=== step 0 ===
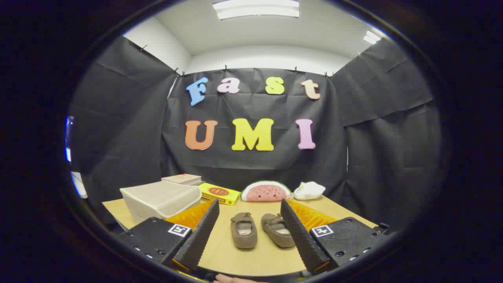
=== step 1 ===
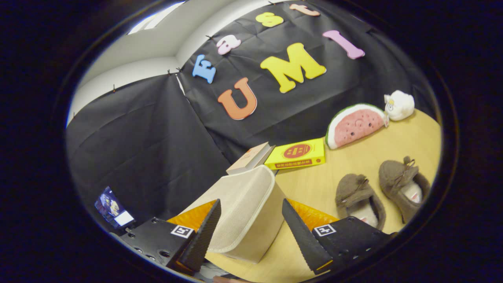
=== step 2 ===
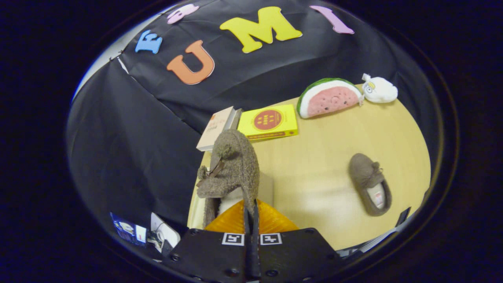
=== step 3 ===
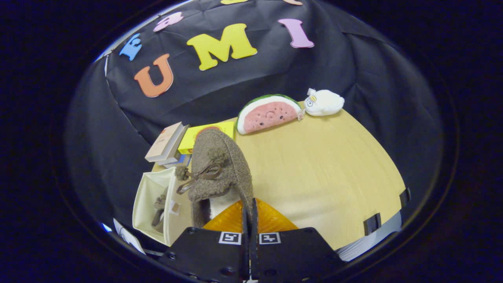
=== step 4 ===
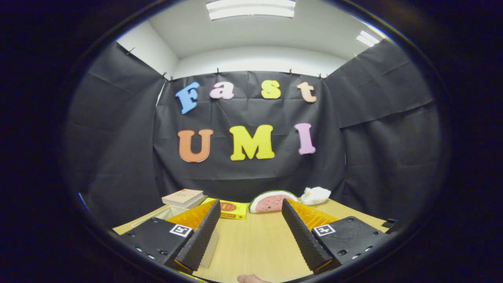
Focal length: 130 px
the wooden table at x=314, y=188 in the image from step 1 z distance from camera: 33.0 centimetres
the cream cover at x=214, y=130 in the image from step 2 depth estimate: 61.0 centimetres
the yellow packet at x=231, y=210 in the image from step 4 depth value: 58.8 centimetres
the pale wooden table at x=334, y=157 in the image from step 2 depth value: 36.0 centimetres
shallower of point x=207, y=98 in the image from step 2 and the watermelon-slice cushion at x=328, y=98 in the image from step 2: the watermelon-slice cushion at x=328, y=98 in the image from step 2
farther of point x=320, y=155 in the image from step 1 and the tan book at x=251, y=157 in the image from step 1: the tan book at x=251, y=157 in the image from step 1
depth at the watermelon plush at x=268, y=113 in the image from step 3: 50.8 centimetres
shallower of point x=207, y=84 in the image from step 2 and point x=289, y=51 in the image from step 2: point x=289, y=51 in the image from step 2
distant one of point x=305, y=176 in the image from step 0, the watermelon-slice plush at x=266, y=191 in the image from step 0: point x=305, y=176 in the image from step 0
